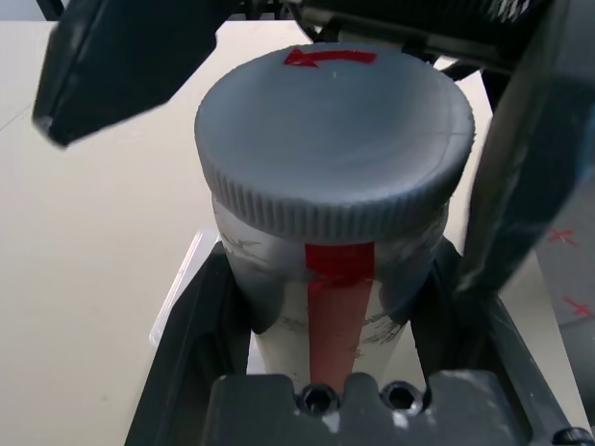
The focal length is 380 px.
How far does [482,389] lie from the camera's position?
0.204 feet

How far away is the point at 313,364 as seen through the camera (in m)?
0.10

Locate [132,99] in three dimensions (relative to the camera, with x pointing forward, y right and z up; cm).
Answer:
(9.1, -3.9, 3.0)

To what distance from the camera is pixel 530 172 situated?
6.4 centimetres

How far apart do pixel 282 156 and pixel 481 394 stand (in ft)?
0.17

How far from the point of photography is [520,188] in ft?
0.21

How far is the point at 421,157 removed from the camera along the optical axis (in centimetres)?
6.4

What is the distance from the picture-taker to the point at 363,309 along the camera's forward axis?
0.271 ft

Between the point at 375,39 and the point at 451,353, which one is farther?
the point at 375,39

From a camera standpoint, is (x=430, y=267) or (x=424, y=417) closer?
(x=424, y=417)

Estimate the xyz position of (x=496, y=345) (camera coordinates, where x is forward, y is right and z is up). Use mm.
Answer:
(73, 38, -24)

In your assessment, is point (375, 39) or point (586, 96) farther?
point (375, 39)

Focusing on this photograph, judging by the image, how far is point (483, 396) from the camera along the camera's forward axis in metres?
0.06

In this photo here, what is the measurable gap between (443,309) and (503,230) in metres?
0.03

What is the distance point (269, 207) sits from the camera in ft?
0.21

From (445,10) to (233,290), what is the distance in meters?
0.09

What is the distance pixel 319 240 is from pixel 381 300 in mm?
25
